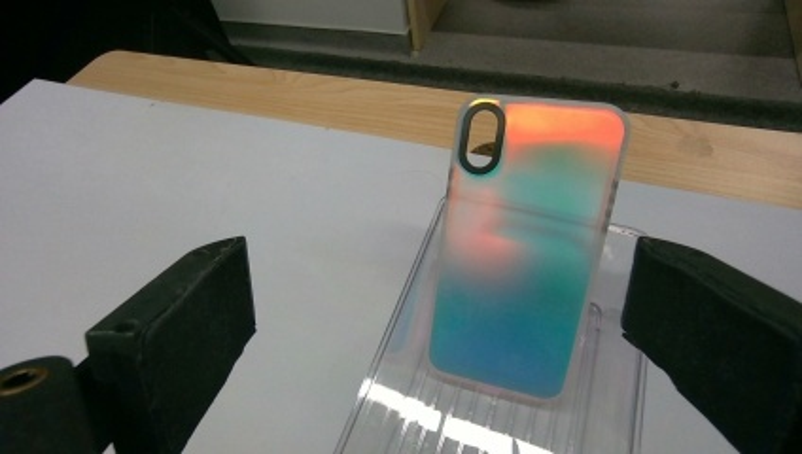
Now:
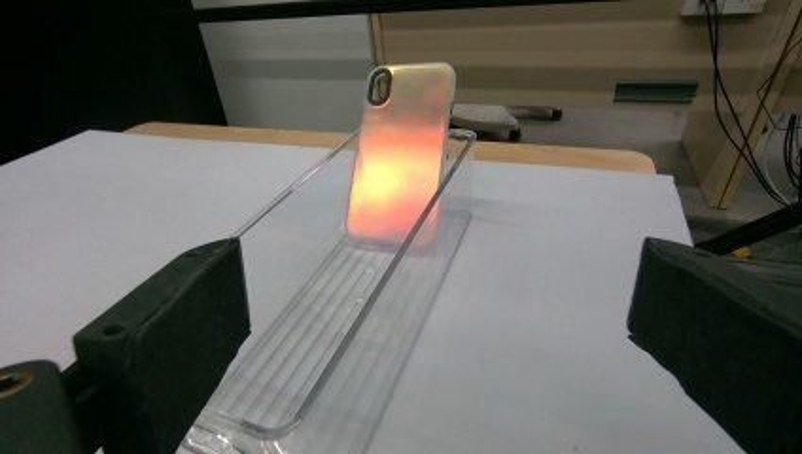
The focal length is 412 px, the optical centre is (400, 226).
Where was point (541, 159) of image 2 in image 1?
[678, 150]
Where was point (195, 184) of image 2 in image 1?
[191, 209]
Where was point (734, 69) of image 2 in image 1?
out of view
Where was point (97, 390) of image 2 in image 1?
on the gripper
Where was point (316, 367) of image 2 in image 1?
out of view
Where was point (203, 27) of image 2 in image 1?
out of view
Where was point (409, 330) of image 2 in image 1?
out of view
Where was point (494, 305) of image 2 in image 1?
out of view
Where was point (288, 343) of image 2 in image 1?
out of view
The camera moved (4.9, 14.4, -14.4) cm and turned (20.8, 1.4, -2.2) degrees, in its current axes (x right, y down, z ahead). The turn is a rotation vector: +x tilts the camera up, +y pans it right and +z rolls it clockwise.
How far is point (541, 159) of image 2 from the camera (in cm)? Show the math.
Same point in image 1: (678, 150)
Lens distortion: small
Corrected for the turn = (678, 150) rotated by (-20.8, -1.4, 2.2) degrees = (664, 312)
Disparity in y = 312 - 159 = 153 px
Pixels from centre = 312 - 226 = 86 px
Depth = (focal length * move down - pixels from centre * move ahead) / disparity = (412 * 14.4 - 86 * (-14.4)) / 153 = (5932.8 - (-1238.4)) / 153 = 7171.2 / 153 = 46.9 cm
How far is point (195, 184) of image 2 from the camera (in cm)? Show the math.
Same point in image 1: (191, 209)
Lens distortion: small
Corrected for the turn = (191, 209) rotated by (-20.8, -1.4, 2.2) degrees = (165, 355)
Disparity in y = 355 - 184 = 171 px
Pixels from centre = 355 - 226 = 129 px
Depth = (focal length * move down - pixels from centre * move ahead) / disparity = (412 * 14.4 - 129 * (-14.4)) / 171 = (5932.8 - (-1857.6)) / 171 = 7790.4 / 171 = 45.6 cm
